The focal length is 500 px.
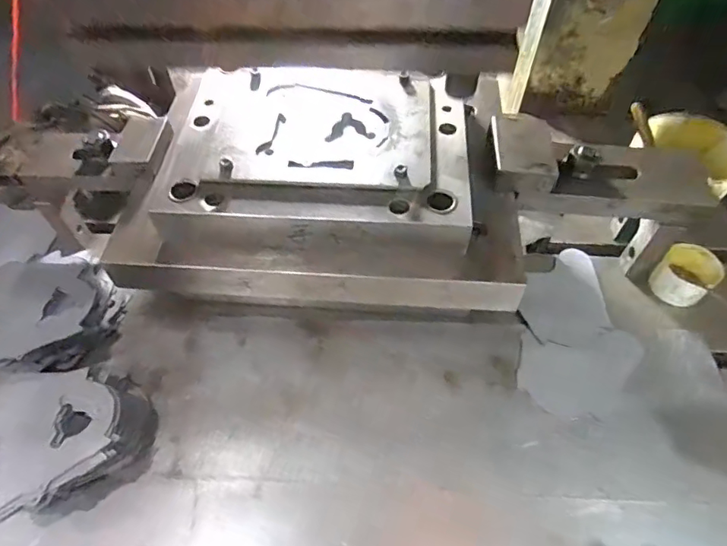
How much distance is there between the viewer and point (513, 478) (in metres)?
0.543

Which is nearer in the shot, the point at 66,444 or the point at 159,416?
the point at 66,444

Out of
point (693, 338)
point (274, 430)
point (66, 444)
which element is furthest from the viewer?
point (693, 338)

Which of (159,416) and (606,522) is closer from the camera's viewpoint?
(606,522)

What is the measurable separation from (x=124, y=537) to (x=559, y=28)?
887mm

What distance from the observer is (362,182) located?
50.9 centimetres

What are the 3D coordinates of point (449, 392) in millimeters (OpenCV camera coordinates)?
(101, 140, 593)

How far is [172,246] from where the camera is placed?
21.02 inches

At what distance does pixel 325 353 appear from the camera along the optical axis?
0.615m

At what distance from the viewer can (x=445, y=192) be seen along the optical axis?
0.500m

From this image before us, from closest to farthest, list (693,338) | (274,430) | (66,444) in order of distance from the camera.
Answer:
(66,444) → (274,430) → (693,338)

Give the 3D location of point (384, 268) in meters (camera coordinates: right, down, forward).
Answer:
(0.021, -0.005, 0.512)

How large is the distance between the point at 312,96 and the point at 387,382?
349 millimetres

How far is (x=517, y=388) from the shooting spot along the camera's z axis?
0.585m

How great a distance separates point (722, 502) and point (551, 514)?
0.167 metres

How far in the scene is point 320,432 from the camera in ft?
1.852

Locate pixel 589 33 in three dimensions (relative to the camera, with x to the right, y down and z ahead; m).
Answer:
(0.347, -0.368, 0.780)

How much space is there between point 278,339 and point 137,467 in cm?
21.0

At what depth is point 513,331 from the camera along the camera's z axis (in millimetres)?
627

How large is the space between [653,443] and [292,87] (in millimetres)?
565

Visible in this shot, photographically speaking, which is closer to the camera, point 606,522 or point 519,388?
point 606,522

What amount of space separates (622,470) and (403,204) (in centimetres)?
36.0

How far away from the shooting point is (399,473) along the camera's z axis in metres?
0.550
